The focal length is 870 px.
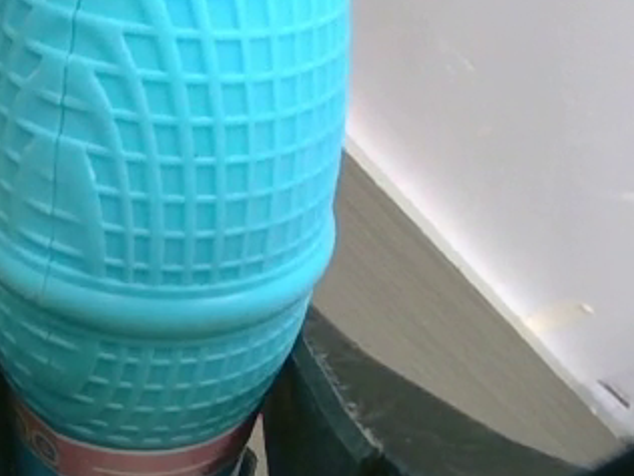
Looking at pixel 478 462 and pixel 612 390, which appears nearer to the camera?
pixel 478 462

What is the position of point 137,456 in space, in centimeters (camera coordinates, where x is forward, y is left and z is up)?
(10.7, 2.2, -2.7)

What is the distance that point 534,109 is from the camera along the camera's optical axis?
0.619 m

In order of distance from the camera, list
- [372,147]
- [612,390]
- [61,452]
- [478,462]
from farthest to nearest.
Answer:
[612,390] > [372,147] > [61,452] > [478,462]

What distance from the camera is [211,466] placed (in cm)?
11.5

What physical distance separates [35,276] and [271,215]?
0.026 m

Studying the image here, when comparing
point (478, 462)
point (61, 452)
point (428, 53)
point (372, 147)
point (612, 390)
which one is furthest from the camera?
point (612, 390)

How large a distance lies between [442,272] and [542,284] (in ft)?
0.291

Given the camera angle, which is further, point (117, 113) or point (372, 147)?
point (372, 147)

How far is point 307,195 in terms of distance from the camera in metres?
0.093

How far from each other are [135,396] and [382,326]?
19.46 inches

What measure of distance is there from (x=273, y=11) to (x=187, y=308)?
0.032m

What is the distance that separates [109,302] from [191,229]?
0.47 inches

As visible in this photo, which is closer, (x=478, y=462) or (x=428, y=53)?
(x=478, y=462)

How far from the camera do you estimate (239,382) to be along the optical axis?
0.340 feet

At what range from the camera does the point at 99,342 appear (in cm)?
9.2

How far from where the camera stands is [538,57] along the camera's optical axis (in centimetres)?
59.6

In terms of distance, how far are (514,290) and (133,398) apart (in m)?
0.634

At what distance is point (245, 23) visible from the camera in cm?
7.9

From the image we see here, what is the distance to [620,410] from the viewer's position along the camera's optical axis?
0.738 meters

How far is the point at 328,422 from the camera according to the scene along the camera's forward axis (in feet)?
0.307

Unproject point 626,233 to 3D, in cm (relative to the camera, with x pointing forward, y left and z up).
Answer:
(64.9, -21.0, 0.4)

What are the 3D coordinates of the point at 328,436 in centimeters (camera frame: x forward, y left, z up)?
(9.3, -0.1, -2.1)
